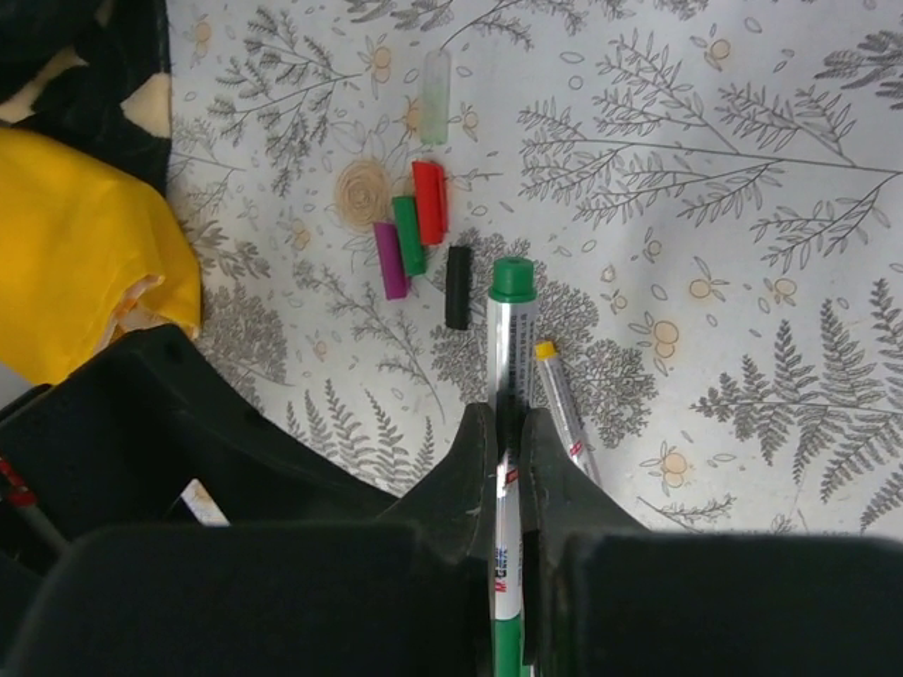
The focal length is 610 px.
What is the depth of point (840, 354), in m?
0.24
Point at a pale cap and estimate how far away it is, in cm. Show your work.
Pixel: (435, 96)
Opposite edges: (432, 144), (437, 52)
Size in pixels = sqrt((437 - 432)^2 + (144 - 52)^2) = 92 px
True size ≈ 4.5 cm
Distance = focal length * true size / size in pixels = 610 * 4.5 / 92 = 29.8 cm
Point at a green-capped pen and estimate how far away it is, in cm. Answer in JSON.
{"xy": [511, 371], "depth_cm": 12.8}
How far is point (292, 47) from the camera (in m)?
0.34
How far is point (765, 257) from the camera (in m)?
0.25
